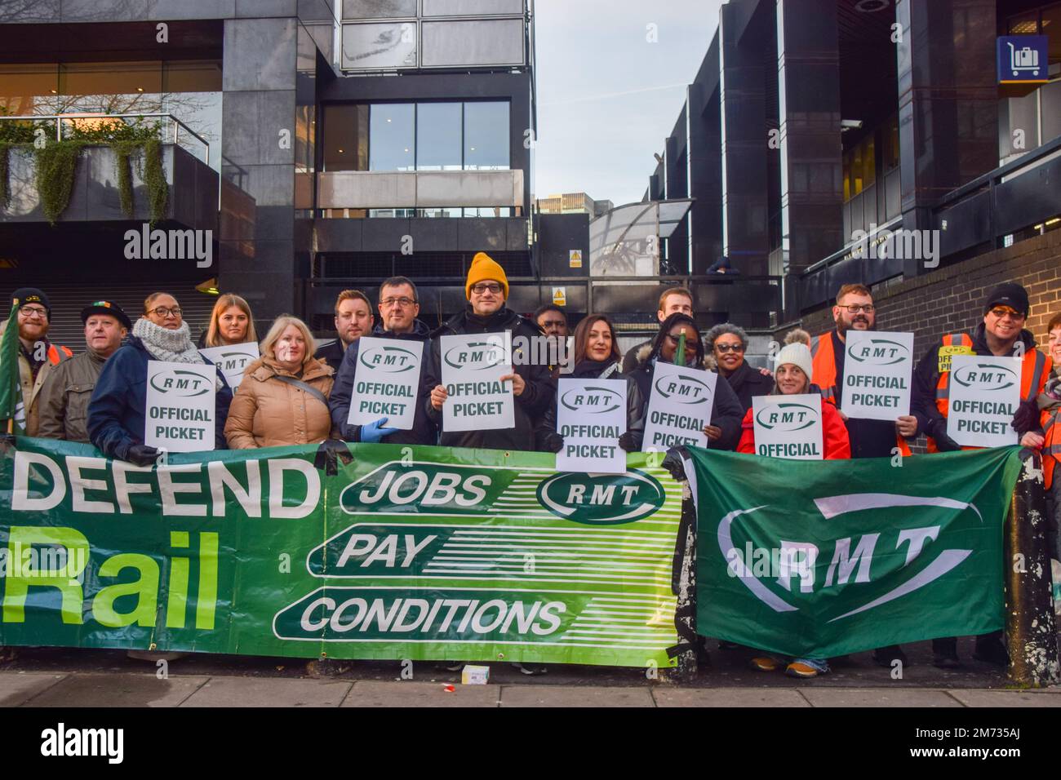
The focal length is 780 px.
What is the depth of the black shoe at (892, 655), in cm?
528.1
